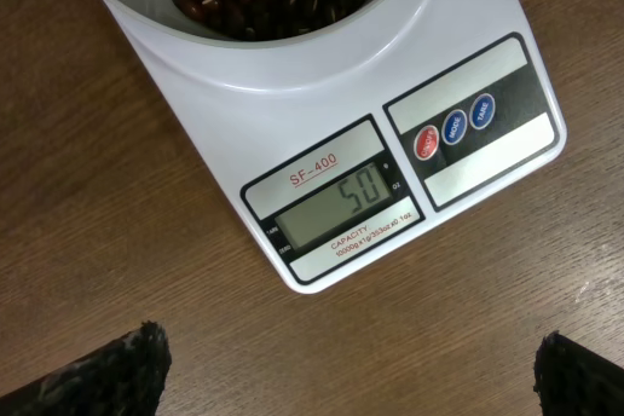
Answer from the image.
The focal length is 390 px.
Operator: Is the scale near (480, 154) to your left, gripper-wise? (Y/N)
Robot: N
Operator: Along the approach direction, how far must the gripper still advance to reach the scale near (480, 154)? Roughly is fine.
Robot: 105 mm
